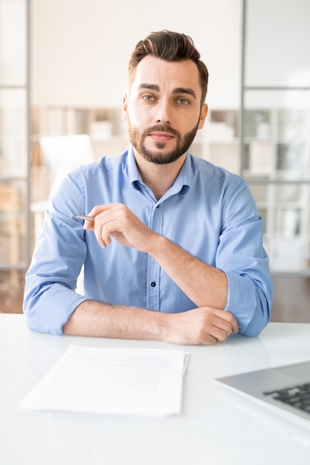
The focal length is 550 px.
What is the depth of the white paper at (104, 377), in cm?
85.2
